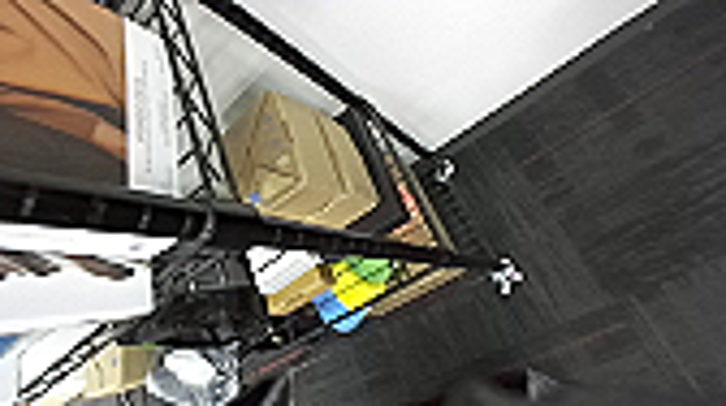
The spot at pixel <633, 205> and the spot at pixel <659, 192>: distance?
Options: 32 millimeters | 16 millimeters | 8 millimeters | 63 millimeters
63 millimeters
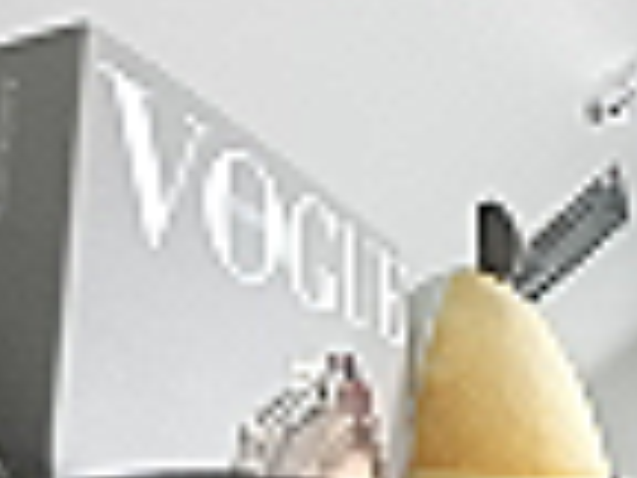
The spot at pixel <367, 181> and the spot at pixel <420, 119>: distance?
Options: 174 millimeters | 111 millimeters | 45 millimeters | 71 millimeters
111 millimeters
